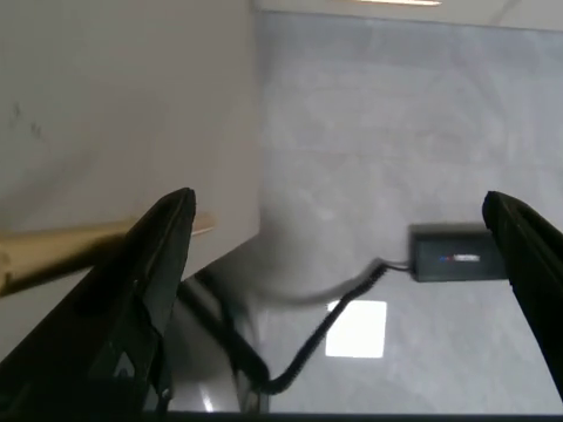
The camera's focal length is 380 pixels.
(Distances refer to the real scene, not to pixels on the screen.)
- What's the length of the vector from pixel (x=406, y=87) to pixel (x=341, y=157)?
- 7.7 inches
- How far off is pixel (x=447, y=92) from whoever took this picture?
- 29.8 inches
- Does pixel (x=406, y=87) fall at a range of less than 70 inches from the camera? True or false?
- true
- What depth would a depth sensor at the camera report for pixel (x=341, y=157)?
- 30.3 inches
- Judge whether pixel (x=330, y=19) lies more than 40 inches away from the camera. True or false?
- false
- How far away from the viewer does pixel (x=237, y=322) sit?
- 30.6 inches
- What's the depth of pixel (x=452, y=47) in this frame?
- 29.6 inches
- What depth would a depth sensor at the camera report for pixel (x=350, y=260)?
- 30.3 inches
